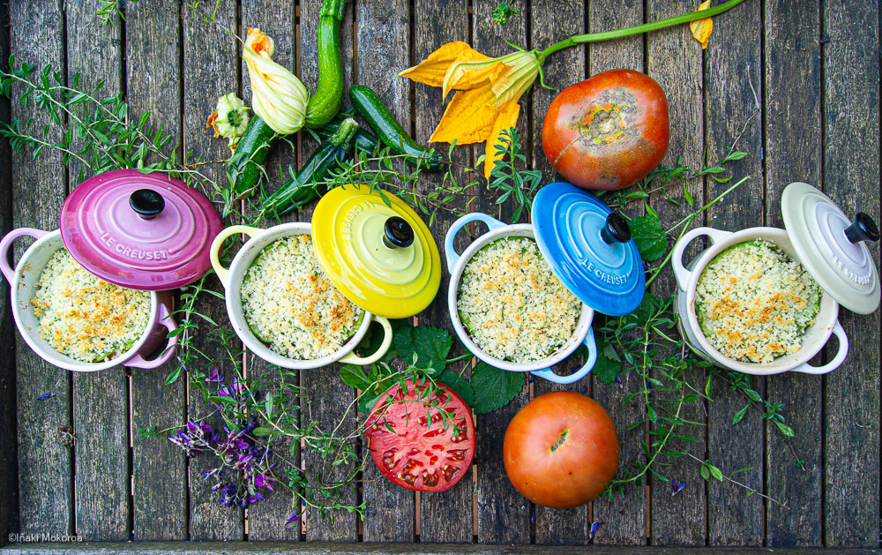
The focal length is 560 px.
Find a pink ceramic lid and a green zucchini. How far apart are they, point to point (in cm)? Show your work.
Pink ceramic lid: at (139, 229), depth ≈ 37.5 cm
Green zucchini: at (311, 173), depth ≈ 41.2 cm
Gap in the image plane ≈ 11.6 cm
Depth gap = 41.2 - 37.5 = 3.7 cm
Straight-line distance = √(gap in the image plane² + depth gap²) = √(11.6² + 3.7²) = 12.2 cm
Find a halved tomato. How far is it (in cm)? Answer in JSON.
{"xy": [421, 436], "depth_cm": 39.3}
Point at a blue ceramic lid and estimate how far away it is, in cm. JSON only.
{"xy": [588, 248], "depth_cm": 36.8}
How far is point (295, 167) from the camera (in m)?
0.433
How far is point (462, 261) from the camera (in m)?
0.389
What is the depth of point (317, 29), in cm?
43.1
